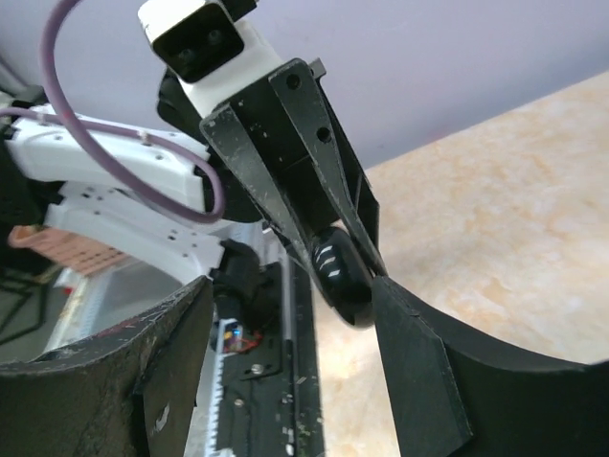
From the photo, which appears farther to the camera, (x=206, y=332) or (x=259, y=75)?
(x=259, y=75)

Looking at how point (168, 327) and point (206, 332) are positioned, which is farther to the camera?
point (206, 332)

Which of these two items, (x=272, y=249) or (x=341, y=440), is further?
(x=272, y=249)

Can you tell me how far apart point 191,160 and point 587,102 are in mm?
613

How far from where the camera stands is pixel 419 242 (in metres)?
0.556

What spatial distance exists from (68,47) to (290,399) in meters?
0.636

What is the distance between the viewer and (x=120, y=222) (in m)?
0.441

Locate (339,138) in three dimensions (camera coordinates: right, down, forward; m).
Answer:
(0.020, -0.052, 0.219)

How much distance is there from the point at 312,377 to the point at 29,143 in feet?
1.359

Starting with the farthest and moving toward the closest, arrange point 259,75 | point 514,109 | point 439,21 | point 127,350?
point 514,109 → point 439,21 → point 259,75 → point 127,350

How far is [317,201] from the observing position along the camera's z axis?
0.238 meters

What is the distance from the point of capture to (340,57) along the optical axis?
24.64 inches

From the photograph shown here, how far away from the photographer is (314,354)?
0.519 m

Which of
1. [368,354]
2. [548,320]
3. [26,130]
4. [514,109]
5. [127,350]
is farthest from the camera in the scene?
[514,109]

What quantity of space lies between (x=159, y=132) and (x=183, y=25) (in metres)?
0.189

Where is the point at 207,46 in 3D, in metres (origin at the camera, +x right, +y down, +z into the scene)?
(-0.052, -0.096, 0.199)

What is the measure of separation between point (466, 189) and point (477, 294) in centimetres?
18.6

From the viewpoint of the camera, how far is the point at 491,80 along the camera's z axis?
0.668 m

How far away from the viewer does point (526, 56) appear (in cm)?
64.0

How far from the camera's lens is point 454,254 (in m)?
0.517

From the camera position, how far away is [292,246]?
19.6 cm

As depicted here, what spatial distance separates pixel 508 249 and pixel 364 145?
359 mm

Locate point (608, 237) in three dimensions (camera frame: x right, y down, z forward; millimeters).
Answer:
(359, 10, 438)
